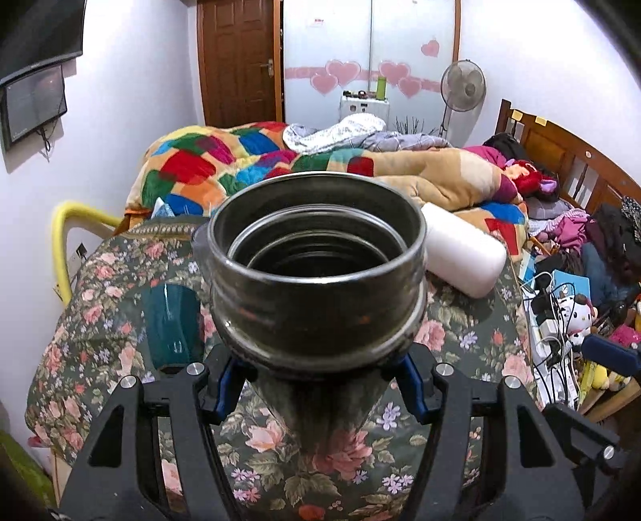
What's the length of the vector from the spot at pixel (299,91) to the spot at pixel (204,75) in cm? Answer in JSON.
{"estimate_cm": 123}
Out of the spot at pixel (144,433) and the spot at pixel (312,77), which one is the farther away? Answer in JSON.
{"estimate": "spot at pixel (312,77)"}
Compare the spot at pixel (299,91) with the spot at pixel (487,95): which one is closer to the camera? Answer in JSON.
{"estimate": "spot at pixel (487,95)"}
